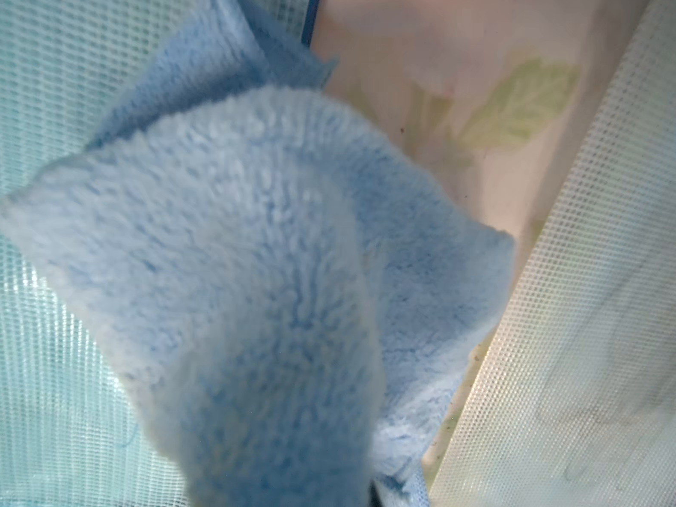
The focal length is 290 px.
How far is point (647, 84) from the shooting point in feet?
0.451

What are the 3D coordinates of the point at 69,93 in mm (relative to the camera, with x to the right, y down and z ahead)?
(-97, -54, 98)

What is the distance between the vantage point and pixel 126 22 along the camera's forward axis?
9.5cm

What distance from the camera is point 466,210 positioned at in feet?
0.466

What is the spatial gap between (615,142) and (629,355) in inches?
5.00

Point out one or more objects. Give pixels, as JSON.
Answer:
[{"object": "cloth", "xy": [265, 263]}]

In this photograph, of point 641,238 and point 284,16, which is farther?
point 641,238

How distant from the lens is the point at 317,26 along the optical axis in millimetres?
108

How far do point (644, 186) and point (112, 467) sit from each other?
1.016 feet

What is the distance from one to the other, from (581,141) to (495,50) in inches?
2.30

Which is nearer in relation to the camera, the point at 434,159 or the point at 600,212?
the point at 434,159

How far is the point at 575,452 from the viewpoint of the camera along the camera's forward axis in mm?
212

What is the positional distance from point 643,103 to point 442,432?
0.187 m

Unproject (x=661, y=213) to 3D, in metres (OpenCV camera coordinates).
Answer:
(0.166, -0.019, 0.159)

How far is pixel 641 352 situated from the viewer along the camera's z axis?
19.0 cm

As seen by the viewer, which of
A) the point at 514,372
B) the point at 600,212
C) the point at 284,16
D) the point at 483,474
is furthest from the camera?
the point at 483,474

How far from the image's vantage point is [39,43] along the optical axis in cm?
9.2

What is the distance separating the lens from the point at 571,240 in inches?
6.12
